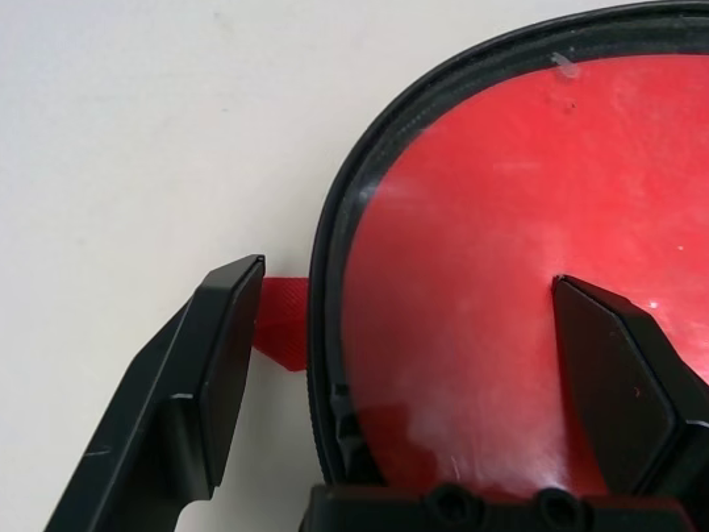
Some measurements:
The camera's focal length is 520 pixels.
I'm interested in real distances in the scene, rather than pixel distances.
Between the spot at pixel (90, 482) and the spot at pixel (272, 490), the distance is 9.3 cm.
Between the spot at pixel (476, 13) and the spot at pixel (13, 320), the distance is 19.8 cm.
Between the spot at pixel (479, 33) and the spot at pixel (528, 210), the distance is 9.1 cm.
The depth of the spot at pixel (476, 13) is 18.7 cm.
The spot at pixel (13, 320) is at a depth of 18.4 cm.
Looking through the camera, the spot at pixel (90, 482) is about 6.6 cm away.
